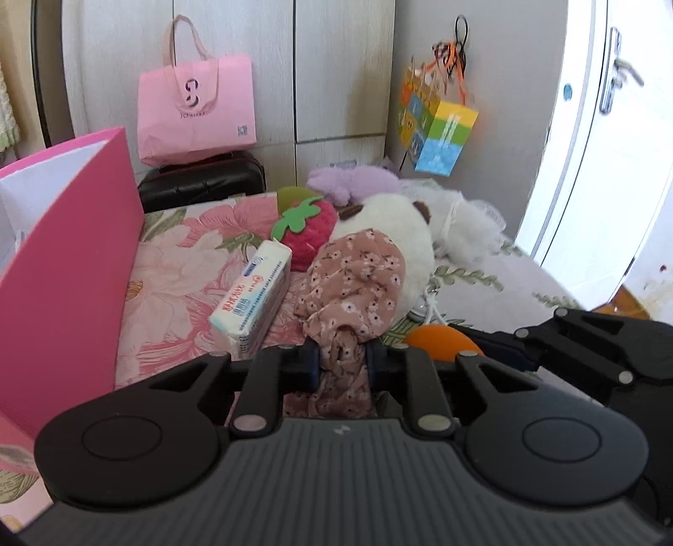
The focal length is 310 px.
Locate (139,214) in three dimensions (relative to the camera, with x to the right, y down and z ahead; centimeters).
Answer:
(-21.2, -4.7, 28.2)

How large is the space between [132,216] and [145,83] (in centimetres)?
62.4

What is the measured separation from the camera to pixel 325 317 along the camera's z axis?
11.9cm

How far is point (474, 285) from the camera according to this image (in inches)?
9.65

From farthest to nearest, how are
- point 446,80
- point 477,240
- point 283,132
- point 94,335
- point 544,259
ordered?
1. point 283,132
2. point 544,259
3. point 446,80
4. point 477,240
5. point 94,335

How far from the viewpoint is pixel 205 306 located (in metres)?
0.213

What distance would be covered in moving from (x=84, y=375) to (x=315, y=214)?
0.644 ft

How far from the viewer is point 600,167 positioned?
0.556 metres

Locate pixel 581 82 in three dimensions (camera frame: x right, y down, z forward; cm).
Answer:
(48.5, -35.6, 41.0)

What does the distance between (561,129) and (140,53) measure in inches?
41.16

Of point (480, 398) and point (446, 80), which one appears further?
point (446, 80)

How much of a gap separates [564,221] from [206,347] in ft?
2.642

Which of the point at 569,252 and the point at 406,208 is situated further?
the point at 569,252

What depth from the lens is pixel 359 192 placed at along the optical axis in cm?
31.4

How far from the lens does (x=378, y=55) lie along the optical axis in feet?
2.901

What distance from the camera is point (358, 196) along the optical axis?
314 millimetres

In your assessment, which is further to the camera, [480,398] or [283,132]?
[283,132]

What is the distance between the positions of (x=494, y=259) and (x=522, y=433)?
10.02 inches

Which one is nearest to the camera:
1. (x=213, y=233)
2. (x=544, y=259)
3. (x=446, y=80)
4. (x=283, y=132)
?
(x=213, y=233)

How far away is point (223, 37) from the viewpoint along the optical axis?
67.0cm

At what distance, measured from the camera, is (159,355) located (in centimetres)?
17.3

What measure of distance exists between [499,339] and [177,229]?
296mm

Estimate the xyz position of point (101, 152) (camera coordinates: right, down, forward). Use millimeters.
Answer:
(-181, -81, 177)
